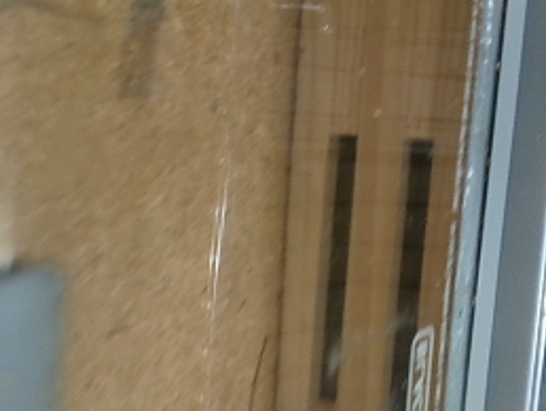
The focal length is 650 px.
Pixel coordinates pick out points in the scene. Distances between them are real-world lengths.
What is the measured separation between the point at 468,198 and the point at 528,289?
3.8 centimetres

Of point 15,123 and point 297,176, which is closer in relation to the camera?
point 15,123

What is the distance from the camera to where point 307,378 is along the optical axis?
8.68 inches

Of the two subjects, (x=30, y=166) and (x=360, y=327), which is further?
(x=360, y=327)

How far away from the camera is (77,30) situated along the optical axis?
0.452ft

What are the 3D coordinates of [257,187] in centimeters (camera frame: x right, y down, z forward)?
(-0.5, -0.6, 20.2)

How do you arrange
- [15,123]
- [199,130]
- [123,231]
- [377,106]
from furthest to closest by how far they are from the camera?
[377,106] > [199,130] > [123,231] > [15,123]

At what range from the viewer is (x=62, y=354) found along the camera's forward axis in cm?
14.4

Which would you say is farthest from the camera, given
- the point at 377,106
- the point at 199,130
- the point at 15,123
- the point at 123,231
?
the point at 377,106

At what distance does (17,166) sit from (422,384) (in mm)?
110

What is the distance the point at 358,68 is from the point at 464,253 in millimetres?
68

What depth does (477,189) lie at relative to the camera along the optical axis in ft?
0.576

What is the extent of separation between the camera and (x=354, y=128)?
0.206m

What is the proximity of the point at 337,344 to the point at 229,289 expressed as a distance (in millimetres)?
44

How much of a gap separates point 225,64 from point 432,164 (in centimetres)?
6.8

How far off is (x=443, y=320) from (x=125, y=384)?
0.274 ft

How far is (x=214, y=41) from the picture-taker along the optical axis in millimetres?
177

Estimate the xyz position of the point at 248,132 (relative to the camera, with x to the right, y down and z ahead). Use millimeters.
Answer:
(-7, -22, 195)

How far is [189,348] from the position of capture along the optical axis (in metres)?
0.183

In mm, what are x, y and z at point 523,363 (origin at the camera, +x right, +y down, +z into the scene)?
(74, 46, 191)

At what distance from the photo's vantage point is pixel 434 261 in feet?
0.584

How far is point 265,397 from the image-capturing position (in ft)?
0.727

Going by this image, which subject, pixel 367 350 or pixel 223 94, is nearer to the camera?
pixel 223 94
